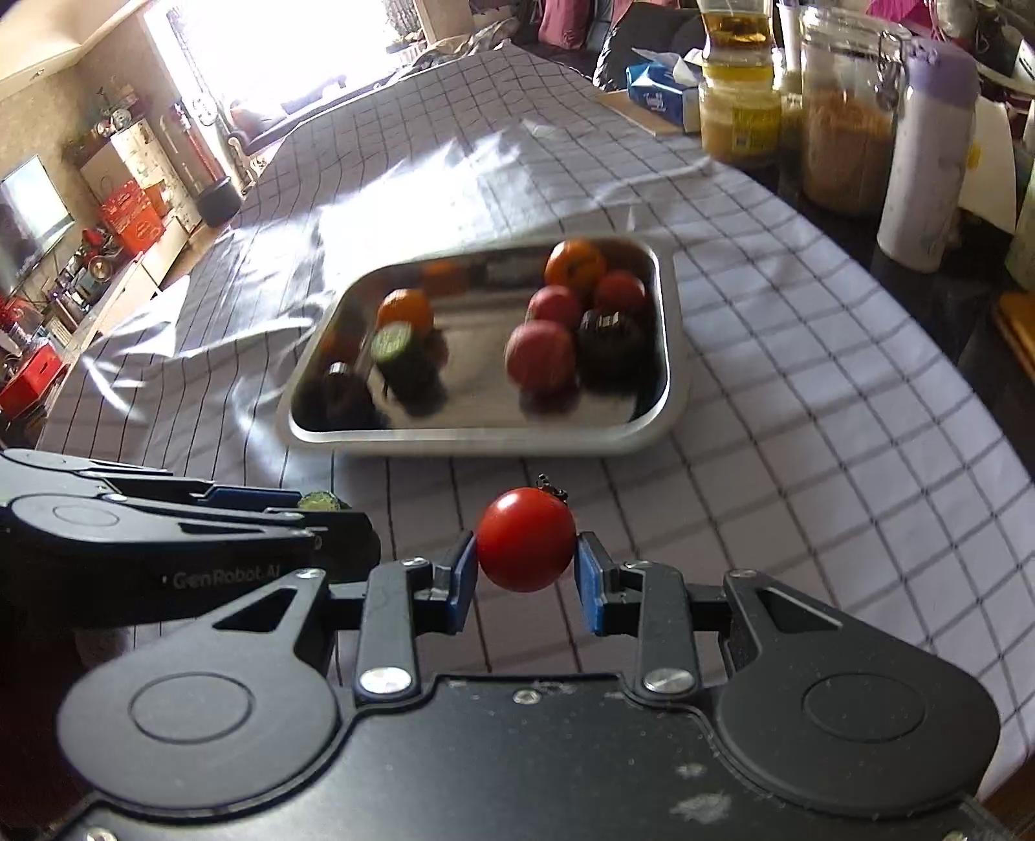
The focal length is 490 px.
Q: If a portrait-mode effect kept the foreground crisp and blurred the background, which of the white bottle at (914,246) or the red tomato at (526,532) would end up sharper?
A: The red tomato.
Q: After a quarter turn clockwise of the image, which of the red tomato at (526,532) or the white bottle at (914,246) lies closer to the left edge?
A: The red tomato.
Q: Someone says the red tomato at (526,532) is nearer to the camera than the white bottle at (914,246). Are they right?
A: Yes.
